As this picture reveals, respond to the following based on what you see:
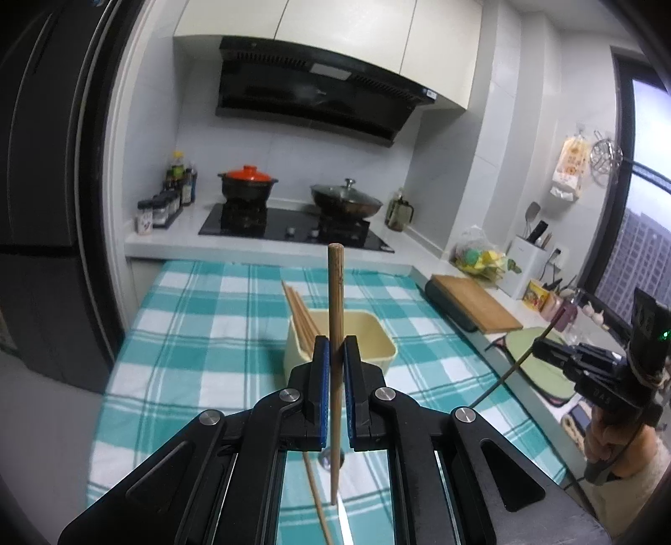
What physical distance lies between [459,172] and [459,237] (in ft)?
0.978

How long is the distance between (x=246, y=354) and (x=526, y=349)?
704 mm

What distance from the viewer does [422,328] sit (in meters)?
0.694

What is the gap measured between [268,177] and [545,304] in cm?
125.4

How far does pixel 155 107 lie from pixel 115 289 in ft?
2.104

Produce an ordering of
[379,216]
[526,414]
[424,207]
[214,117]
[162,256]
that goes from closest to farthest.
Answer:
[526,414]
[162,256]
[214,117]
[424,207]
[379,216]

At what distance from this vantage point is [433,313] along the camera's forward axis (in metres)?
0.787

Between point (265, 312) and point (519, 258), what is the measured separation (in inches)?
39.38

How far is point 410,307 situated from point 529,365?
1.330 feet

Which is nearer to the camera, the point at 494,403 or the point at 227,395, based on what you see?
the point at 227,395

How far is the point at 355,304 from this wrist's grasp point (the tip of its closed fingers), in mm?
606

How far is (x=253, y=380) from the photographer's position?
0.424 metres

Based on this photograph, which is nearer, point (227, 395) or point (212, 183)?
point (227, 395)

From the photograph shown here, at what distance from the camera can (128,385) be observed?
1.031ft

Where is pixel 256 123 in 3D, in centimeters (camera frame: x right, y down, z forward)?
(-36.6, -73.7, 104.6)

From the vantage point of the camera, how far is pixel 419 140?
4.123 feet

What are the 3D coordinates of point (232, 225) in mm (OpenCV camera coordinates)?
(-373, -194, 896)

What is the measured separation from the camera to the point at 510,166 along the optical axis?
0.893 m

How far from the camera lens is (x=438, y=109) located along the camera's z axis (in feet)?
3.516

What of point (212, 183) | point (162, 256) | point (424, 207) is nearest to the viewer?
point (162, 256)

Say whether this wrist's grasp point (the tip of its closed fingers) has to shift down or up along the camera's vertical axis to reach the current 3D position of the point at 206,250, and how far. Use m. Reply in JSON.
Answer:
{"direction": "up", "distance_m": 0.117}

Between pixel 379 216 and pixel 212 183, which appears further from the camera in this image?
pixel 379 216

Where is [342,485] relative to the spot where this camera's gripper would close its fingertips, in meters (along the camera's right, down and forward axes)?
(0.013, 0.262, 0.152)

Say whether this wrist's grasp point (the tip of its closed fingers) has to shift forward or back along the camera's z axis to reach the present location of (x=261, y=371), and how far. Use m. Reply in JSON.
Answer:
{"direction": "forward", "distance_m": 0.317}

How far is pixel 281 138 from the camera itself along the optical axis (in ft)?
3.666

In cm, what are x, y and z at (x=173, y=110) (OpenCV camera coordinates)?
(-68.7, -71.6, 78.1)

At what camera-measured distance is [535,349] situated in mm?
194
